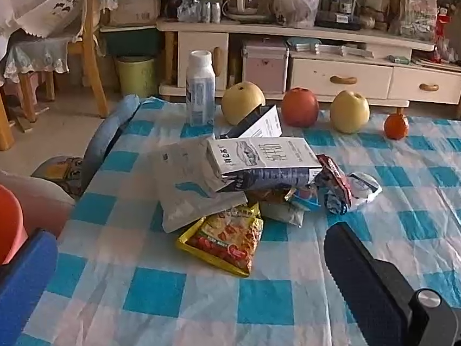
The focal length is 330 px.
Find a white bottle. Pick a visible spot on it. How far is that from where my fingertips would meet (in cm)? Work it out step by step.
Where the fingertips would meet: pixel (189, 222), depth ~ 13.1 cm
White bottle: pixel (202, 87), depth ~ 58.4 cm
Ahead = object depth - fingertip depth = 58.4 - 13.1 = 45.3 cm
Right of the fingertips ~ 2.2 cm
Down from the fingertips ~ -11.9 cm
Distance = sqrt(ahead**2 + right**2 + down**2) = sqrt(45.3**2 + 2.2**2 + (-11.9)**2) = 46.9 cm
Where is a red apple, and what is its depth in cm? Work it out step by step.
Pixel: (300, 106)
Edge pixels: (300, 87), (300, 128)
Size in the image = 128 - 87 = 41 px
Physical size ~ 7.8 cm
Depth = focal length * physical size / size in the image = 330 * 7.8 / 41 = 62.8 cm
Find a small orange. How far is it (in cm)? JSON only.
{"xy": [396, 125], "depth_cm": 55.2}
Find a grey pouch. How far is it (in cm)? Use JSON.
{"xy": [190, 188], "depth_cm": 37.7}
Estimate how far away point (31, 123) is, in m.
1.641
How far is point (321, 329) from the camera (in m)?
0.263
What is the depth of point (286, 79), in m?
1.570
